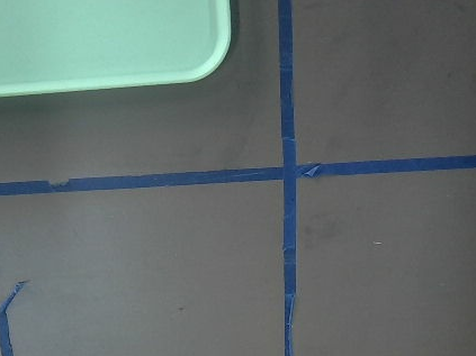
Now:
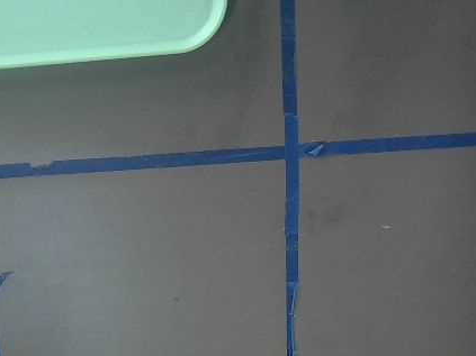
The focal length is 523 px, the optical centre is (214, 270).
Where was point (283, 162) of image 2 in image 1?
[281, 181]
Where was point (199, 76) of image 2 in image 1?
[205, 103]
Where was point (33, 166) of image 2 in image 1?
[50, 184]
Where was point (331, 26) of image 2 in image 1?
[325, 59]
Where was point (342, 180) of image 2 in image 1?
[336, 199]
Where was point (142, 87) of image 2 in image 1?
[152, 112]
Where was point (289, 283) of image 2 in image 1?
[287, 295]
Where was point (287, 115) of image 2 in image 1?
[285, 138]
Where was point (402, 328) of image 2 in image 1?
[394, 339]
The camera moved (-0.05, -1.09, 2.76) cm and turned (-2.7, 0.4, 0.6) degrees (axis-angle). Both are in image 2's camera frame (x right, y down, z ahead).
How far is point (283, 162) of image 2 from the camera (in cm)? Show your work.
Same point in image 1: (281, 181)
Lens distortion: small
Corrected for the turn = (281, 181) rotated by (2.7, -0.4, -0.6) degrees = (277, 155)
Parallax in y = 155 - 162 = -7 px, too small to triangulate
Depth by eye: about 38.0 cm
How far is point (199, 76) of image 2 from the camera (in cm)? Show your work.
Same point in image 1: (205, 103)
Lens distortion: small
Corrected for the turn = (205, 103) rotated by (2.7, -0.4, -0.6) degrees = (199, 76)
Parallax in x = 199 - 199 = 0 px, too small to triangulate
Depth by eye: about 36.0 cm
